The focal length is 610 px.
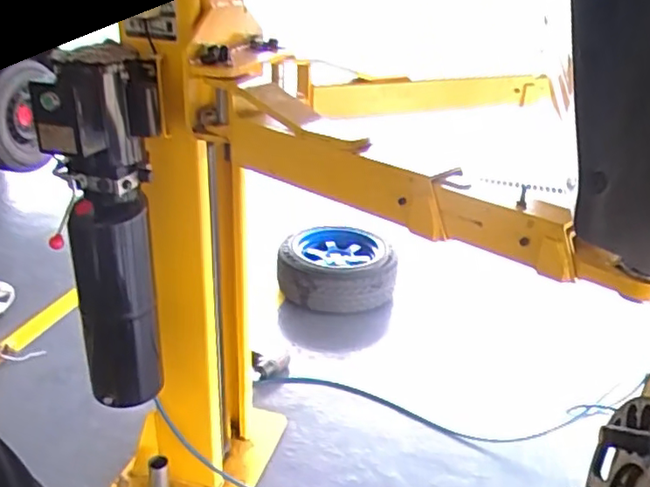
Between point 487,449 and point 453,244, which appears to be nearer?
point 487,449

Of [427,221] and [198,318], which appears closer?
[427,221]

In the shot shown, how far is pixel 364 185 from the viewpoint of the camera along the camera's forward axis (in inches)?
41.41

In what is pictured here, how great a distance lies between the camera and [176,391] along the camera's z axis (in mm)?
1720

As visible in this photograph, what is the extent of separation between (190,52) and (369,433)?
134.0 cm

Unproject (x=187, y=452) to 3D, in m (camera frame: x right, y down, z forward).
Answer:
(-0.395, 0.600, 1.754)

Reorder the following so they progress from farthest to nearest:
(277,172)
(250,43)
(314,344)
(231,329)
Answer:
1. (314,344)
2. (231,329)
3. (250,43)
4. (277,172)

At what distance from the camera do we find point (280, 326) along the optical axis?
2.692m

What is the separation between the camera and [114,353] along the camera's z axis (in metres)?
1.392

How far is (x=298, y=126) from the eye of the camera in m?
1.123

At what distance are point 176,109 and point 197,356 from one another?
69.6 cm

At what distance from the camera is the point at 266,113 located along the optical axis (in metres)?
1.184

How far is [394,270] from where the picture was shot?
8.409ft

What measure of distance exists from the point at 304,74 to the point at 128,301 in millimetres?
721

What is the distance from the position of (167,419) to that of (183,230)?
57.1 cm

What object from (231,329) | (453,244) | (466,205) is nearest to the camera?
(466,205)

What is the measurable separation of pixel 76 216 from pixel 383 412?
4.225 feet

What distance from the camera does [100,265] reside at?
1314 millimetres

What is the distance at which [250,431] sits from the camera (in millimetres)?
2010

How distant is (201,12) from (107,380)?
0.846 meters

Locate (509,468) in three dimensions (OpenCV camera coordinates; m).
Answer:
(0.584, 0.711, 1.931)

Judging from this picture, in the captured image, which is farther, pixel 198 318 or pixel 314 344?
pixel 314 344

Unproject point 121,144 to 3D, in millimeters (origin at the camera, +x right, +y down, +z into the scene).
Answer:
(-426, -208, 1281)
